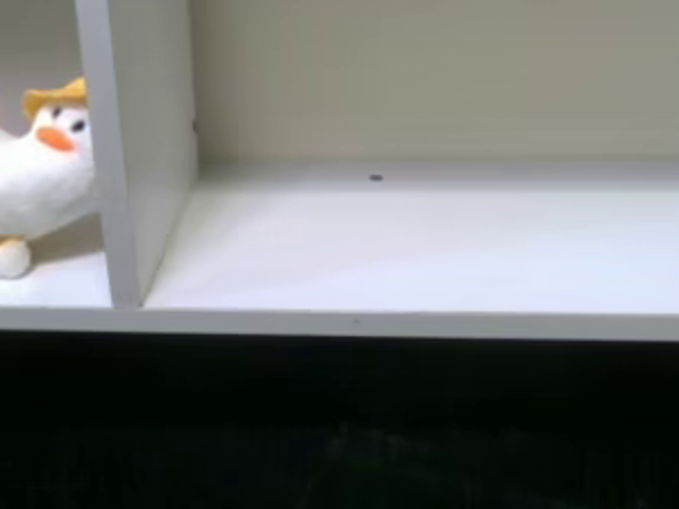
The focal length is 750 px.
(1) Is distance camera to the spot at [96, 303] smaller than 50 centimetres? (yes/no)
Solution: yes
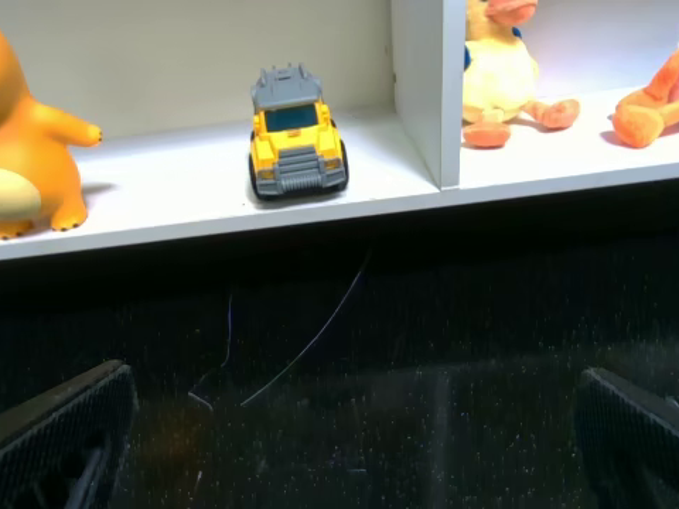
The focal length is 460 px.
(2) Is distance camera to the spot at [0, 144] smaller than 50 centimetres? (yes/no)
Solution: yes
